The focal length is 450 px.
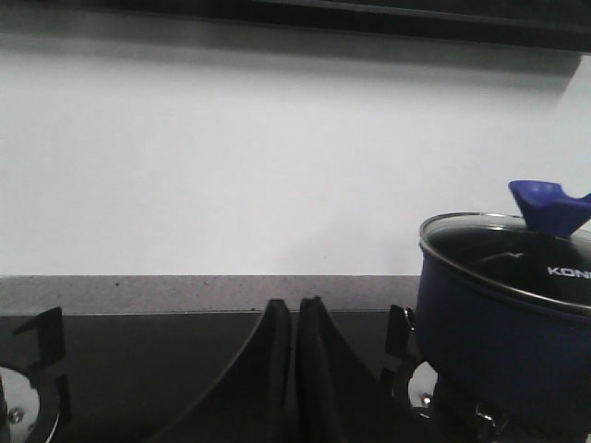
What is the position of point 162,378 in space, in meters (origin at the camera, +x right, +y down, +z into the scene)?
(-0.115, 0.152, 0.396)

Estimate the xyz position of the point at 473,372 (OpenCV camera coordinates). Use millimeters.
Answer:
(114, 109, 295)

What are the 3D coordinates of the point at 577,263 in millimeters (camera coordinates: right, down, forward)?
(174, 37, 284)

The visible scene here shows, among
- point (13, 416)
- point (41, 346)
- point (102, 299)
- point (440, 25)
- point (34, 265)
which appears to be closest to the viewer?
point (13, 416)

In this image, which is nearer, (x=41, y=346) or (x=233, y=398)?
(x=233, y=398)

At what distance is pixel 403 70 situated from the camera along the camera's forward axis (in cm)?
53.8

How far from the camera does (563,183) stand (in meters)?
0.614

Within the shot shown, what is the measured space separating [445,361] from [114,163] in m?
0.398

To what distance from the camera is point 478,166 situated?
58.9 cm

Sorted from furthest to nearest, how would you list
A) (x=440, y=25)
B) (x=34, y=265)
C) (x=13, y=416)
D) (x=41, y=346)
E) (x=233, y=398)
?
(x=34, y=265)
(x=440, y=25)
(x=41, y=346)
(x=13, y=416)
(x=233, y=398)

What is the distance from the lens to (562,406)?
0.268m

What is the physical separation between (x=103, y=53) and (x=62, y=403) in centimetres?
33.5

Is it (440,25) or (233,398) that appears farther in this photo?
(440,25)

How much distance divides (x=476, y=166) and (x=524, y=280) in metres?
0.344

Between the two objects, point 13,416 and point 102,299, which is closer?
point 13,416

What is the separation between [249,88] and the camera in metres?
0.514

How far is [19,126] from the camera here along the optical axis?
19.21 inches

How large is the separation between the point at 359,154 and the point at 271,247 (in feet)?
0.534

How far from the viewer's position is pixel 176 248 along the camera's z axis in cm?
56.3

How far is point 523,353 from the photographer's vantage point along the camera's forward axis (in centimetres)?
26.8

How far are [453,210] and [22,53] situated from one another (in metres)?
0.530

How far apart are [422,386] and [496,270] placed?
158 millimetres

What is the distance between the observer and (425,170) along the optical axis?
58.0 centimetres
